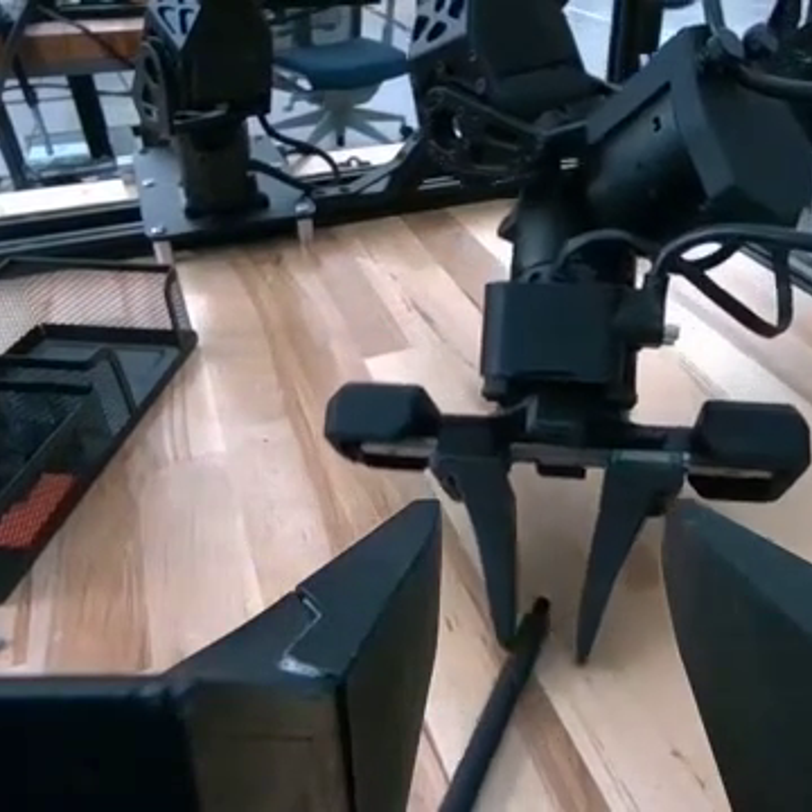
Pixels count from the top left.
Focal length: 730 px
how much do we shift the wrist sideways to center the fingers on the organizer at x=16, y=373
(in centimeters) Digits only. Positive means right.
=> -24.8
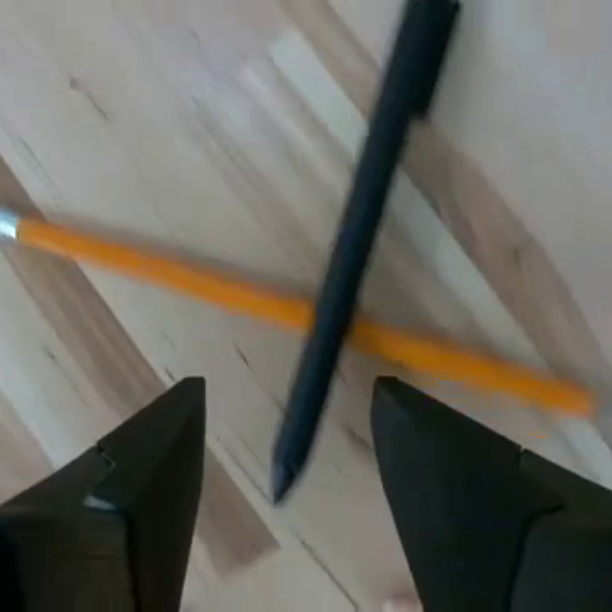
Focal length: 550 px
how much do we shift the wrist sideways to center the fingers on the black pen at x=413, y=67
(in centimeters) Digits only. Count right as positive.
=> 2.9
